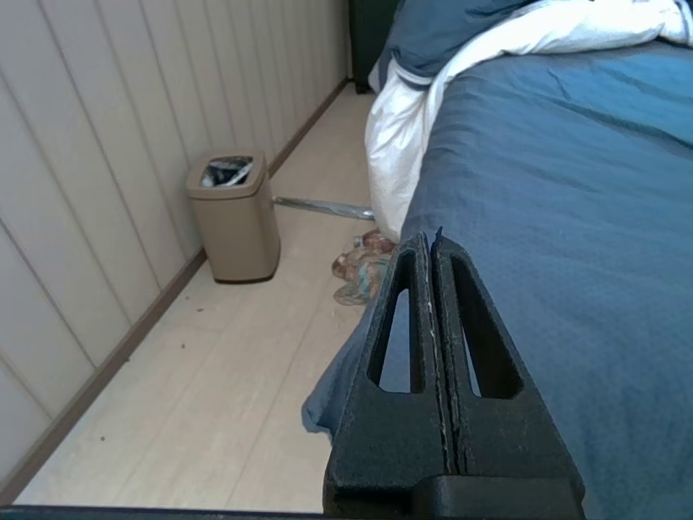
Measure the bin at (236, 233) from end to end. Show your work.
Actual size ~ 29.9 cm
Edge pixels: (221, 150), (246, 281)
Size in the image = sqrt((246 - 221)**2 + (281 - 150)**2) = 133 px
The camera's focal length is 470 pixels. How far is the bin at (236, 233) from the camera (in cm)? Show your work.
Distance = focal length * actual size / size in the image = 470 * 29.9 / 133 = 105.7 cm
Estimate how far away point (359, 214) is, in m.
1.252
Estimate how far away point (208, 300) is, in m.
1.020
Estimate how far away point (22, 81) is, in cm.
66.9
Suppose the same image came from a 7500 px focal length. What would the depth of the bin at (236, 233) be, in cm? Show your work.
Distance = focal length * actual size / size in the image = 7500 * 29.9 / 133 = 1686.1 cm
